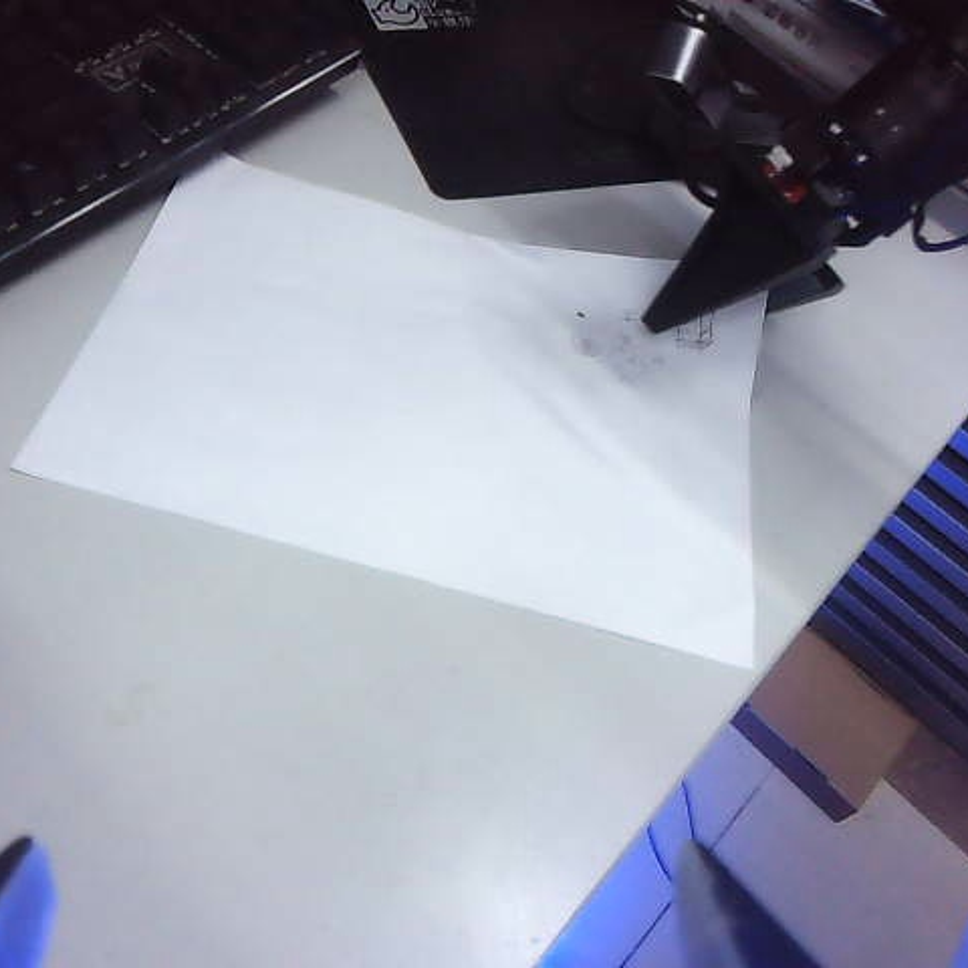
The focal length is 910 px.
Operator: How deep is the paper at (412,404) relative to the fingertips, in the gripper's pointing direction?
Robot: 0.304 metres.
Operator: aligned with the paper within 0.04 metres? Return a boolean.
Robot: False
